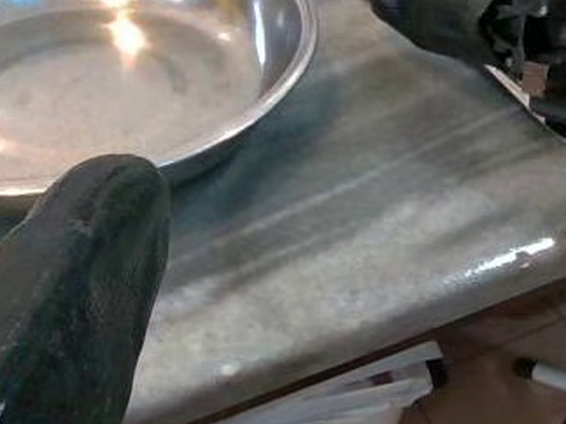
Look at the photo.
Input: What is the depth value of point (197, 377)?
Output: 0.182 metres.
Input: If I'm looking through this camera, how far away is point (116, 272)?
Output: 0.083 metres.
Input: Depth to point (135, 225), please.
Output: 0.090 metres.
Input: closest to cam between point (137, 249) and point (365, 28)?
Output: Point (137, 249).
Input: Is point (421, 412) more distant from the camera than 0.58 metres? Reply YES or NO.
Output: YES.
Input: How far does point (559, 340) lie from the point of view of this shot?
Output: 1.044 metres.
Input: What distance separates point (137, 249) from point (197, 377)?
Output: 0.098 metres.
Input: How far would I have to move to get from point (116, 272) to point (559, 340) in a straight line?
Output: 1.071 metres.
